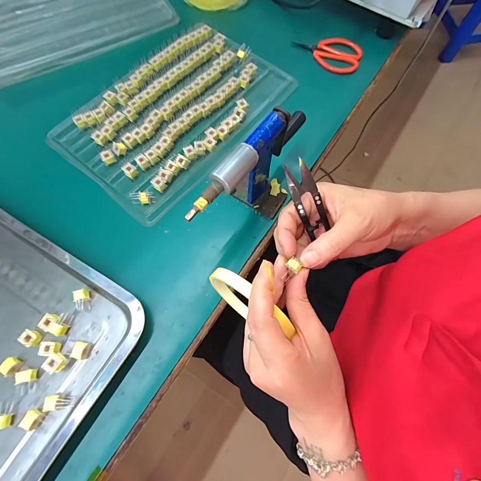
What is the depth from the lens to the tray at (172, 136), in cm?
41.7
